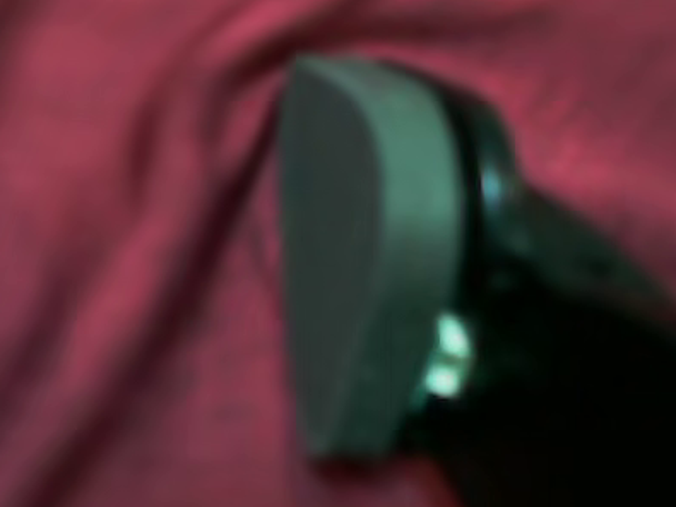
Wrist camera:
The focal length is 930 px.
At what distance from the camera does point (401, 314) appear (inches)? 3.4 inches
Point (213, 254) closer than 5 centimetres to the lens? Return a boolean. false
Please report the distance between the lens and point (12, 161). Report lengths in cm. 11.1 centimetres
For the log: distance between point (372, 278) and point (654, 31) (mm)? 58 millimetres
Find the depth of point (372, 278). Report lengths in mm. 85 millimetres
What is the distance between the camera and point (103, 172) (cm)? 11.3 centimetres
